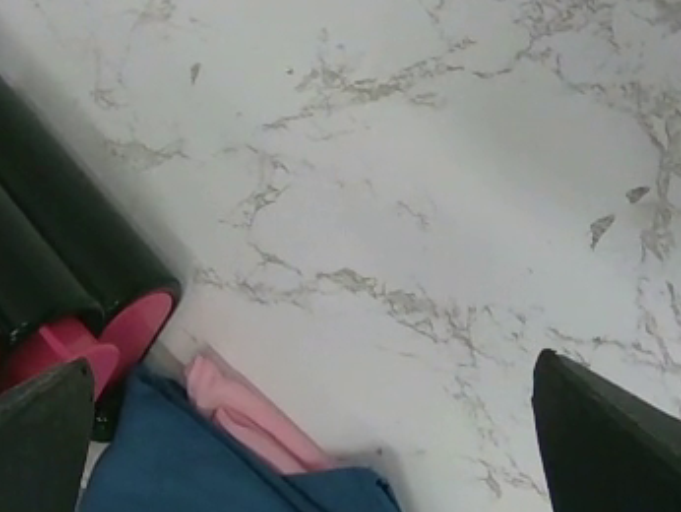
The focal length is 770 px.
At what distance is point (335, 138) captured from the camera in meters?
0.384

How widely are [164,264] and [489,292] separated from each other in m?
0.197

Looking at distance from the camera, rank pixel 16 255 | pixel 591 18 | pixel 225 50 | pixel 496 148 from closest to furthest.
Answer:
pixel 591 18, pixel 496 148, pixel 16 255, pixel 225 50

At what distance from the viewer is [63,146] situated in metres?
0.479

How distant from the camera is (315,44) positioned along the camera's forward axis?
0.382 metres

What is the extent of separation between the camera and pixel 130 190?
456 mm

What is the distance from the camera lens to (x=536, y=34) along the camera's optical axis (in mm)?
329

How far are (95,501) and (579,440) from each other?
398 millimetres

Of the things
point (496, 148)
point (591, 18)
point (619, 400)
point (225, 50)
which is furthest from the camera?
point (225, 50)

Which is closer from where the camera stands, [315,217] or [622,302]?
[622,302]

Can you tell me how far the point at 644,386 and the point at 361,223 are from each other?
14.9 centimetres

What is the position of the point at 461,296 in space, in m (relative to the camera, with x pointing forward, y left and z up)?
(0.362, -0.056, -0.019)

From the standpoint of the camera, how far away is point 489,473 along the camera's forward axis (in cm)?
36.7

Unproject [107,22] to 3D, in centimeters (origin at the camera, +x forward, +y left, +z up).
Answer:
(44.7, 13.6, 13.6)

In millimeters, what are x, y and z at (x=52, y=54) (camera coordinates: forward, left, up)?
(473, 178, 125)

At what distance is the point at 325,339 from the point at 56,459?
0.279m

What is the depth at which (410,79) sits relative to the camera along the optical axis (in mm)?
360

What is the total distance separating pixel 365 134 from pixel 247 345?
0.449 feet

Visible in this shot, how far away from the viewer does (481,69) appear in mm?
343

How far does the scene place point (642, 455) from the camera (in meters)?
0.099

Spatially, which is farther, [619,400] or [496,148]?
[496,148]

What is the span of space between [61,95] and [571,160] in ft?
1.022

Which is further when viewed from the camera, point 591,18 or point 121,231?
point 121,231
